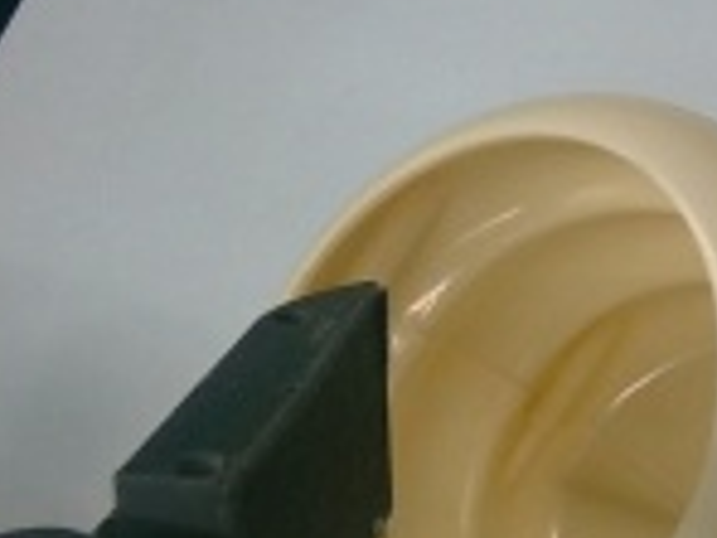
<question>Could you estimate how far the spot at pixel column 50, row 293 is from the camera?
[A] 16.7 in
[B] 25.8 in
[C] 10.9 in
[D] 39.8 in</question>
<answer>[A] 16.7 in</answer>
<question>how far is the spot at pixel column 50, row 293 from the spot at pixel column 443, row 530 in real life
[A] 18.7 in
[B] 10.7 in
[C] 6.2 in</question>
<answer>[B] 10.7 in</answer>
<question>Please report the distance between the lens and the spot at pixel column 7, row 385.
[A] 31.1 in
[B] 16.6 in
[C] 58.2 in</question>
<answer>[B] 16.6 in</answer>
<question>Which is the closer of the two, the spot at pixel column 89, row 443 or the spot at pixel column 443, row 530?
[A] the spot at pixel column 89, row 443
[B] the spot at pixel column 443, row 530</question>
<answer>[B] the spot at pixel column 443, row 530</answer>
<question>Quick one: depth of the spot at pixel column 75, row 496?
[A] 14.4 in
[B] 26.5 in
[C] 48.7 in</question>
<answer>[A] 14.4 in</answer>
<question>Range to the spot at pixel column 239, row 438?
[A] 8.5 in
[B] 3.0 in
[C] 4.3 in
[D] 6.0 in</question>
<answer>[B] 3.0 in</answer>
